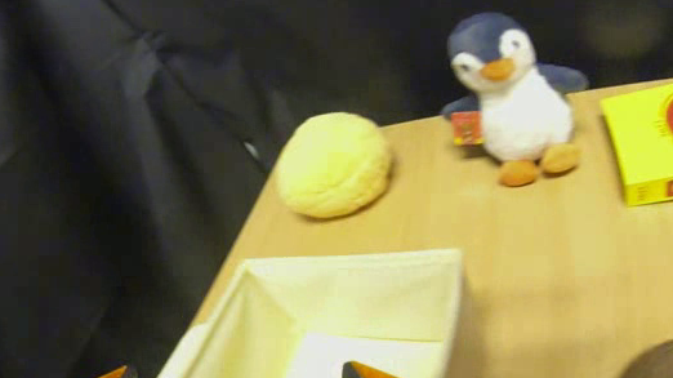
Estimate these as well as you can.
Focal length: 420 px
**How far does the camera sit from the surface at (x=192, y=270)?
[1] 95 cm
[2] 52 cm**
1

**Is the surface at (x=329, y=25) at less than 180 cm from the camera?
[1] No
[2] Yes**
2

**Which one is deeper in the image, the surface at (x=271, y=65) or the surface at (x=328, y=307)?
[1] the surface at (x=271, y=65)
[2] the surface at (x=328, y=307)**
1

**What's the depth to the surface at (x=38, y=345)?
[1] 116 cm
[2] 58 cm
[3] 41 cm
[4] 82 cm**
2

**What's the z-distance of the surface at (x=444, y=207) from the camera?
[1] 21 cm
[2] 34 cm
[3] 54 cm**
3

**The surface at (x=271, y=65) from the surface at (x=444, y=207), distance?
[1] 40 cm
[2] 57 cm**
2

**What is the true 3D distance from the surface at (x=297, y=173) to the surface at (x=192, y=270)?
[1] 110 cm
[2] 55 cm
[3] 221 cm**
2

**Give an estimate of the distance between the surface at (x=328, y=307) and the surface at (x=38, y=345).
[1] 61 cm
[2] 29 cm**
1

